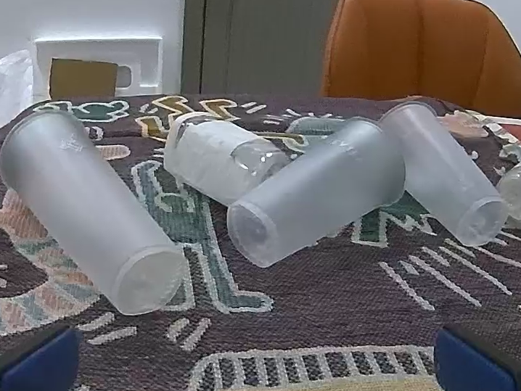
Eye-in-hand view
Between the tall frosted cup at (48, 158) and the patterned cloth at (298, 365), the nearer to the camera turns out to be the patterned cloth.
Measured across, the tall frosted cup at (48, 158) comes to 6.3cm.
